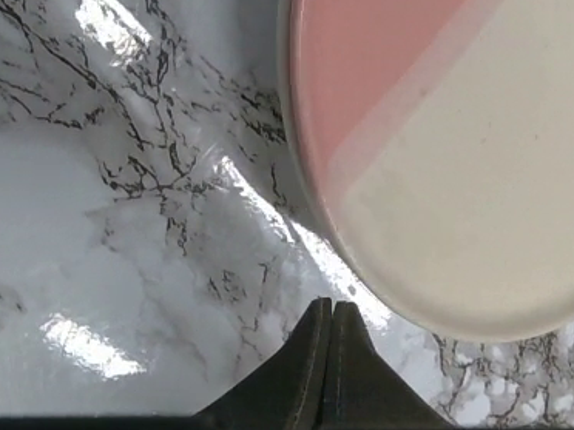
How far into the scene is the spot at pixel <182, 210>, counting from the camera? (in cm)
The spot at pixel <182, 210> sits about 21.1 centimetres away.

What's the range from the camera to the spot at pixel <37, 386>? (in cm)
Estimated at 21.1 centimetres.

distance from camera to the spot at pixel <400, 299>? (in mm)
I'd estimate 219 millimetres.

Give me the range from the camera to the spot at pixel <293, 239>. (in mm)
Estimated at 230 millimetres.

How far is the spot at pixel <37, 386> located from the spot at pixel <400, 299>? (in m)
It's about 0.128 metres.

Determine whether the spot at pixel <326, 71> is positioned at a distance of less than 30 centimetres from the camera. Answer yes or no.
yes

